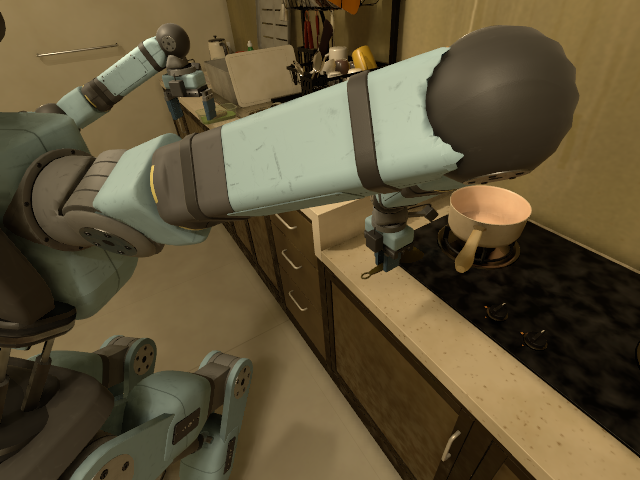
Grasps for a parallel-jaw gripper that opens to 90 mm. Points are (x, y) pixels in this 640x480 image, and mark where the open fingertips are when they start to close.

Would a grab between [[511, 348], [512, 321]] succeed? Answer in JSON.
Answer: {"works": false, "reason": "misses"}

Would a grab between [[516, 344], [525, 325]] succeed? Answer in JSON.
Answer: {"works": false, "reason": "misses"}

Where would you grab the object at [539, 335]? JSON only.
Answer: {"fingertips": [[531, 354], [533, 326]]}

